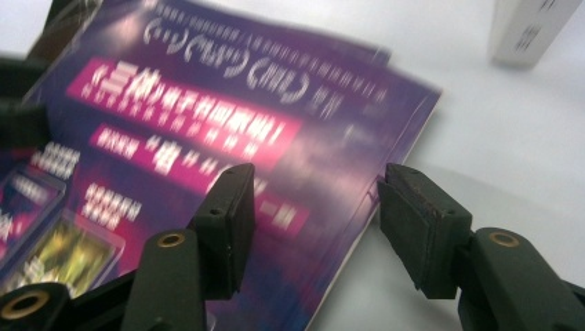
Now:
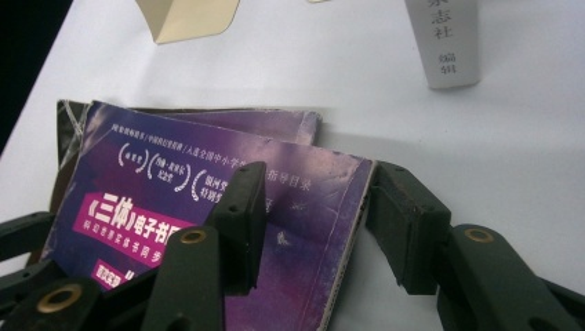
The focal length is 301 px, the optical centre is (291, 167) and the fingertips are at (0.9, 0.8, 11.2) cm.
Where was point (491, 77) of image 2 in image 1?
[547, 65]
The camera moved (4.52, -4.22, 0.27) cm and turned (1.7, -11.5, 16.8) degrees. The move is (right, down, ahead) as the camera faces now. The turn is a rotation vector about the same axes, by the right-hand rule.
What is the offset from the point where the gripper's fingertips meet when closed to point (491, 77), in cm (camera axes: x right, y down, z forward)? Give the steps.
Match in image 1: (547, 65)
Lens distortion: small
Corrected for the turn = (547, 65) rotated by (-1.7, 11.5, -16.8) degrees = (616, -39)
Disparity in x = 616 - 491 = 125 px
Pixels from centre = 616 - 291 = 325 px
Depth = (focal length * move right - pixels from centre * move ahead) / disparity = (301 * 4.52 - 325 * 0.27) / 125 = (1360.52 - 87.75) / 125 = 1272.77 / 125 = 10.2 cm
Right of the camera = (x - centre x) * depth / focal length = (491 - 291) * 10.2 / 301 = 6.8 cm
Down from the camera = (y - centre y) * depth / focal length = (77 - 167) * 10.2 / 301 = -3.0 cm
From the fingertips = (right, down, depth) - fingertips = (6.8, -3.0, 10.2) - (0.9, 0.8, 11.2) = (5.9, -3.8, -1.0) cm
Is that point where the fingertips would close? no
